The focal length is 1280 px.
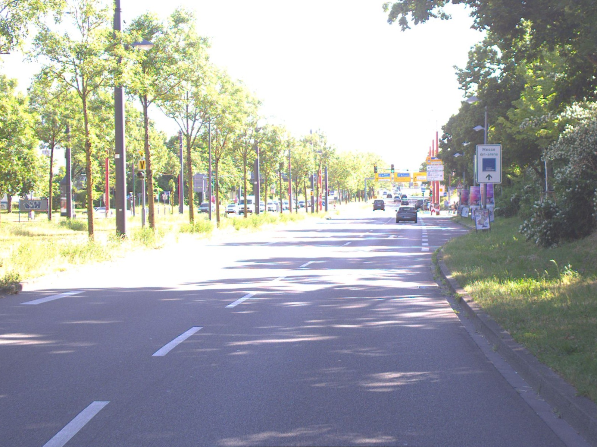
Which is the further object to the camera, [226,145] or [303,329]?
[226,145]

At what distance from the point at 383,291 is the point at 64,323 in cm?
754

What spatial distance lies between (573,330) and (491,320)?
1923mm

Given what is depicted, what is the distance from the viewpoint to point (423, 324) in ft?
53.5

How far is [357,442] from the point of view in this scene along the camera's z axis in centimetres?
824

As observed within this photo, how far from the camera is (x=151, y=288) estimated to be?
74.7 ft

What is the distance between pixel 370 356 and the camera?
12.9 meters

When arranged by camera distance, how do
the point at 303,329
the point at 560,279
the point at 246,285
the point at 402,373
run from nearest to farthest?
the point at 402,373, the point at 303,329, the point at 560,279, the point at 246,285

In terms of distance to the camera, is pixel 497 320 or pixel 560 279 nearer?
pixel 497 320

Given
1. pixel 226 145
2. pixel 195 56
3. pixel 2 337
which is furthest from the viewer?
pixel 226 145

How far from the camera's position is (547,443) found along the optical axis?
323 inches

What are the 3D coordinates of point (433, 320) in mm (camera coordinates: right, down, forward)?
(1773, 1270, 16828)

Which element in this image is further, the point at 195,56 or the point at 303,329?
the point at 195,56

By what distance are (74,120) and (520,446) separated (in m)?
66.1

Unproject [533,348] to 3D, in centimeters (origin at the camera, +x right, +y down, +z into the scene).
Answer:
(227, 121, 1237)

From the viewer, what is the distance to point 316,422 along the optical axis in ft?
29.5

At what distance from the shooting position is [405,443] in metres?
8.22

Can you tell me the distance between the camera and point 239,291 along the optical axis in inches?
871

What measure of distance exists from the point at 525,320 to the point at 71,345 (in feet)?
17.0

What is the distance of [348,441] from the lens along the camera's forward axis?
8283 millimetres

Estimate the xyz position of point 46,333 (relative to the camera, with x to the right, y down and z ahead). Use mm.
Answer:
(-2933, 1277, 14908)

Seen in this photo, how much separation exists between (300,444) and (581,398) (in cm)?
234

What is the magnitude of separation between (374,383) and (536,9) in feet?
41.7
